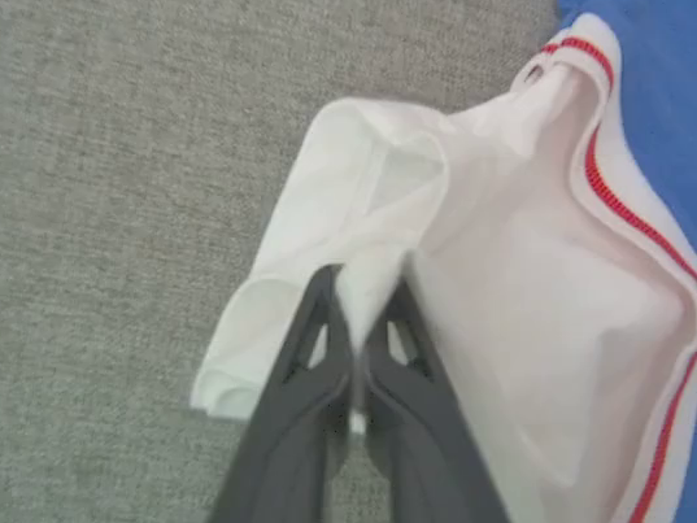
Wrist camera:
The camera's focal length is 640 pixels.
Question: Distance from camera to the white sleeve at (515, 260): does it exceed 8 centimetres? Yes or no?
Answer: Yes

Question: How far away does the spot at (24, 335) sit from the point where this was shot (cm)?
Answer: 12.1

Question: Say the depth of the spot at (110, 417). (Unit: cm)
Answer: 12.4

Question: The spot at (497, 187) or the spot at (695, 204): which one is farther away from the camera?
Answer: spot at (695, 204)

